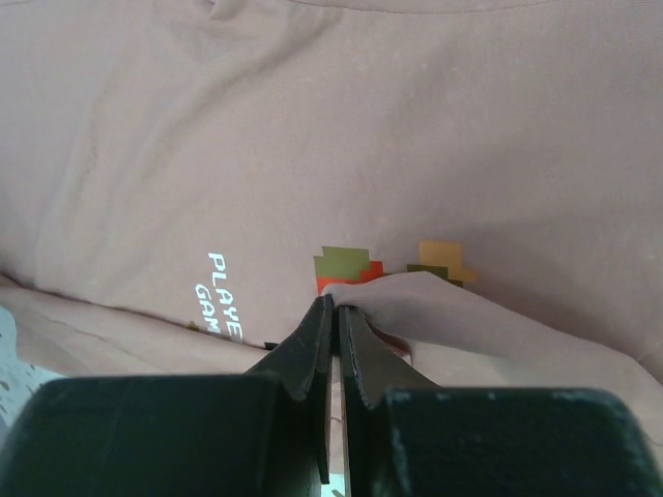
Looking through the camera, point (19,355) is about 47.1 cm away.
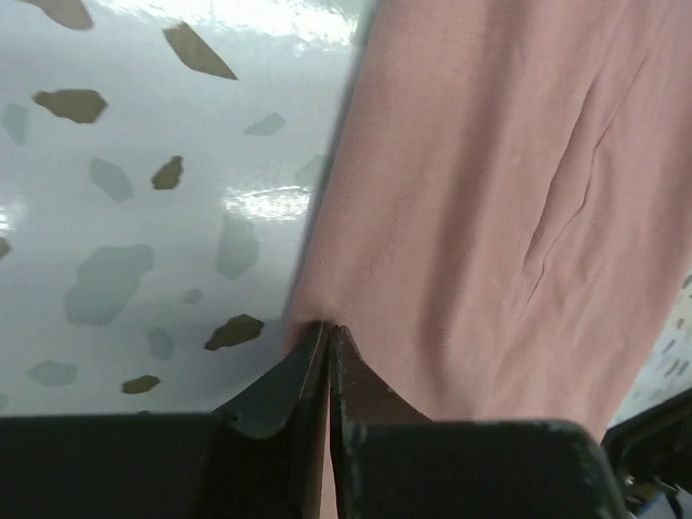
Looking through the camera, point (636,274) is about 24.9 cm away.
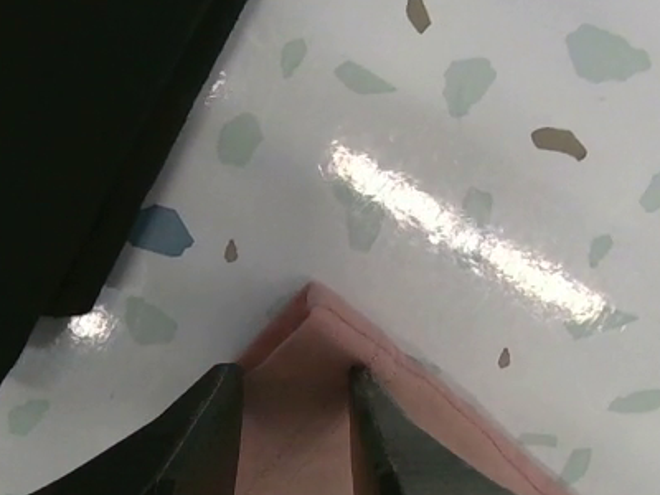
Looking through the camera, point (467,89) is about 14.7 cm away.
